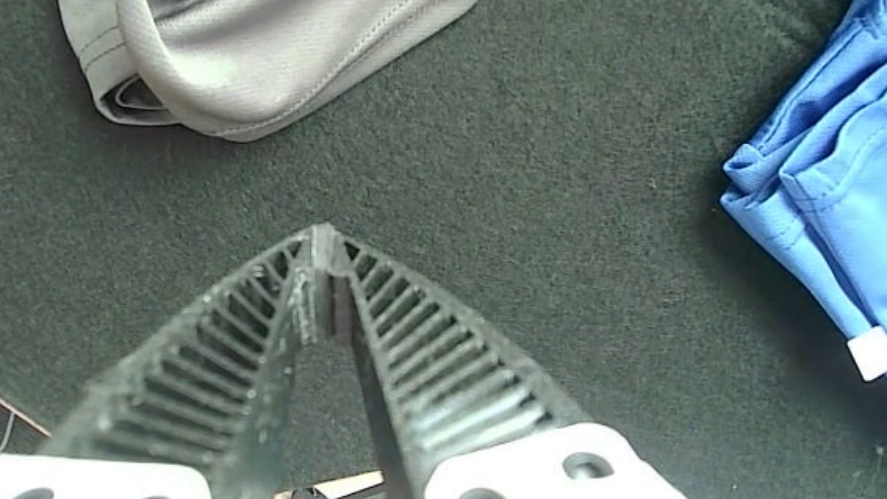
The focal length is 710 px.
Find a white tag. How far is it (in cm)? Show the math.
Pixel: (875, 351)
Edges: (864, 332), (886, 371)
Size in the image = sqrt((886 - 864)^2 + (371 - 332)^2) = 45 px
True size ≈ 1.5 cm
Distance = focal length * true size / size in the image = 710 * 1.5 / 45 = 23.7 cm
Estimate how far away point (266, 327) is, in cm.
10.9
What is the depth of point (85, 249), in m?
0.266
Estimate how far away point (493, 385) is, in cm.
9.3
